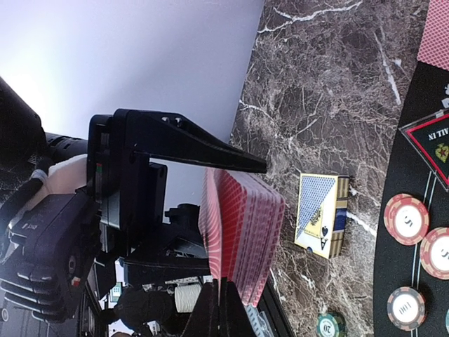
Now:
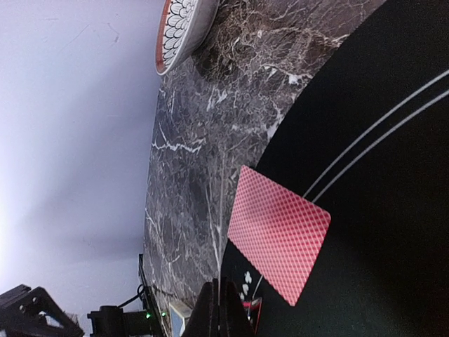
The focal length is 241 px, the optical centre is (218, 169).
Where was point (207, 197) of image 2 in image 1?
[377, 39]
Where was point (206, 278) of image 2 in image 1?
[374, 122]
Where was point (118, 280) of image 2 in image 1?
[188, 187]
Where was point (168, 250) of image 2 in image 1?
[289, 124]
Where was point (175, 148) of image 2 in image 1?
[310, 17]
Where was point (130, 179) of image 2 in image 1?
[225, 69]
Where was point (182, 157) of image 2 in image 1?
[327, 20]
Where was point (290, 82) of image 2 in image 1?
out of view
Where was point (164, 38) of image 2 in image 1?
out of view
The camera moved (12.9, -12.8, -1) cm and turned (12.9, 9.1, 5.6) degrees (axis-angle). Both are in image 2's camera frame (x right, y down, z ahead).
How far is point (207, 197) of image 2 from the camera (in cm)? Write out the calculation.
In image 1: (377, 39)
Lens distortion: too large to triangulate
Estimated depth ≈ 24.3 cm
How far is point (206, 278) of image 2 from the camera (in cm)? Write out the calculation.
In image 1: (374, 122)
Lens distortion: too large to triangulate
Estimated depth ≈ 23.9 cm
